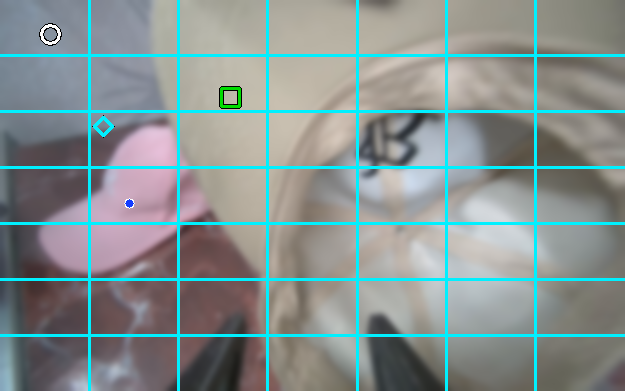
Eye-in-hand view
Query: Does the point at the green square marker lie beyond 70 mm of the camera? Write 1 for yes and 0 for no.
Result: 1
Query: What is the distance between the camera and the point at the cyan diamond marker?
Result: It's about 570 mm away.
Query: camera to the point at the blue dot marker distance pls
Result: I'd estimate 318 mm.
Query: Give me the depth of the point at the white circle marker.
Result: I'd estimate 437 mm.
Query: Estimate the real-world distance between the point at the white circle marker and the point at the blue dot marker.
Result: My estimate is 418 mm.
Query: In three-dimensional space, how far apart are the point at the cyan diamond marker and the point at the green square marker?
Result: The distance is about 689 mm.
